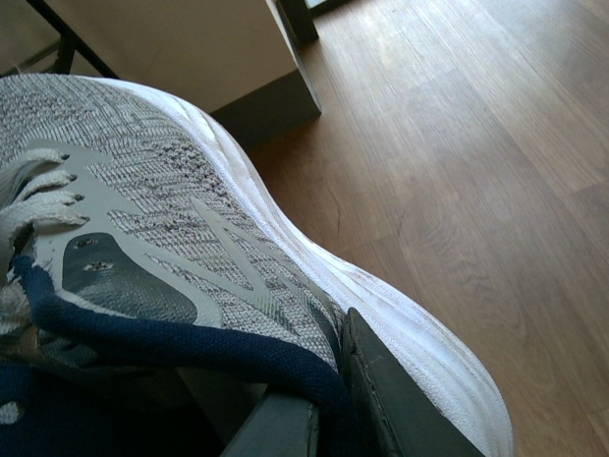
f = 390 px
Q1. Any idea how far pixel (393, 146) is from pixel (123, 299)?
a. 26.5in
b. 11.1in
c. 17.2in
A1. a

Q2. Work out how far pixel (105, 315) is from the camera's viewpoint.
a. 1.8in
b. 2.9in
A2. b

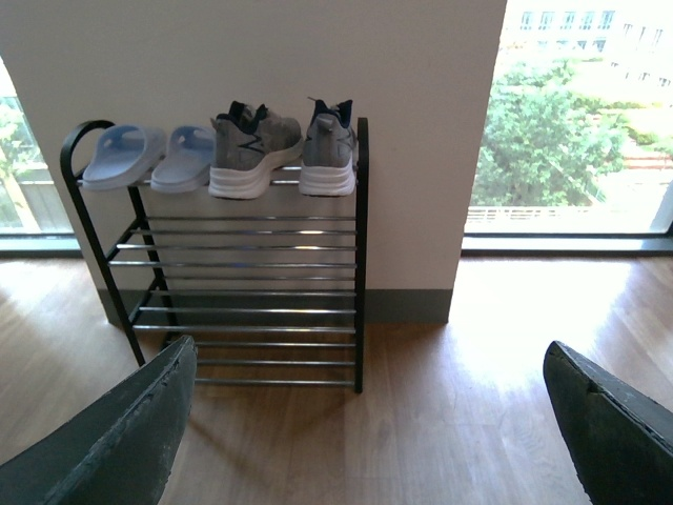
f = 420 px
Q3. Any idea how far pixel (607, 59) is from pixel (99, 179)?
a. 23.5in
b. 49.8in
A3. b

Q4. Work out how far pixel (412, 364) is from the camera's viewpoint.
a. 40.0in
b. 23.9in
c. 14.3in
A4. a

